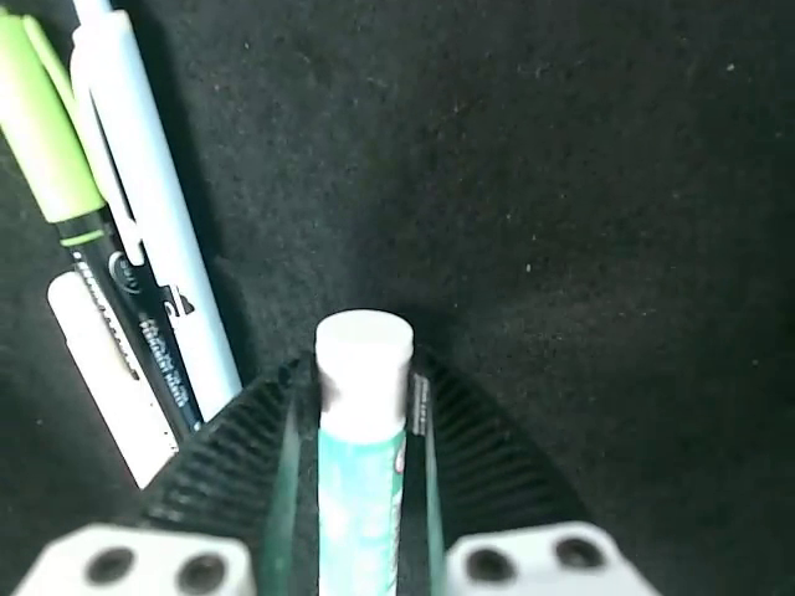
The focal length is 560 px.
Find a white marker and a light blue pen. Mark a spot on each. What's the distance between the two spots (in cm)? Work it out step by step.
White marker: pixel (106, 371), depth ≈ 14.3 cm
Light blue pen: pixel (149, 211), depth ≈ 12.5 cm
Gap in the image plane ≈ 4.2 cm
Depth gap = 14.3 - 12.5 = 1.8 cm
Straight-line distance = sqrt(gap in the image plane^2 + depth gap^2) = sqrt(4.2^2 + 1.8^2) = 4.6 cm
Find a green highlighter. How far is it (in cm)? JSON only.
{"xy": [44, 135], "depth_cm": 12.0}
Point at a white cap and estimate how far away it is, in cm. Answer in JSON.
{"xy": [362, 354], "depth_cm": 11.9}
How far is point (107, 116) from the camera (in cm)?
11.7
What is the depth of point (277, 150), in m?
0.123
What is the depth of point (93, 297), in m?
0.136
